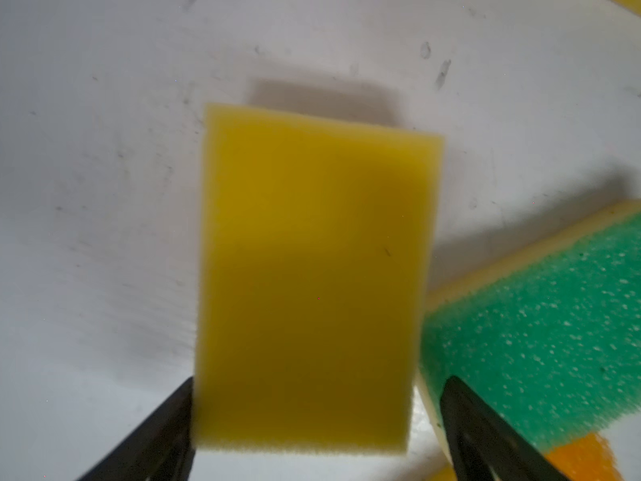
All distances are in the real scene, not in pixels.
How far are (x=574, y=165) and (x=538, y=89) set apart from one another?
0.03 m

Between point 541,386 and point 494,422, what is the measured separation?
4.8 cm

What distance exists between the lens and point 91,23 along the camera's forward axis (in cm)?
9.4

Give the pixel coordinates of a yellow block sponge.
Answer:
(312, 270)

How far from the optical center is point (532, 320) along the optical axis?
0.10m

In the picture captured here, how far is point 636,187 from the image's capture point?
0.11 meters

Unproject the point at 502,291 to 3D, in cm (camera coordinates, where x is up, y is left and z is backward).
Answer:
(-1.7, -6.6, -9.8)

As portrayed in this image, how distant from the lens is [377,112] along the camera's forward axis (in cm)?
10.4

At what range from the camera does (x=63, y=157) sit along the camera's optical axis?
9.9 cm

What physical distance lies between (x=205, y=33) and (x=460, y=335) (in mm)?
137

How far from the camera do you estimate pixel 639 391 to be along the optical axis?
105 mm

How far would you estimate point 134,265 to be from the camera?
0.348 ft

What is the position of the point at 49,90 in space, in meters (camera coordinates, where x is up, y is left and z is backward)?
(0.050, 0.097, -0.096)

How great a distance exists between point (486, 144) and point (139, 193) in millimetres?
137

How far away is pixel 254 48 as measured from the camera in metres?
0.10

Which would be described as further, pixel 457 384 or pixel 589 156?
pixel 589 156
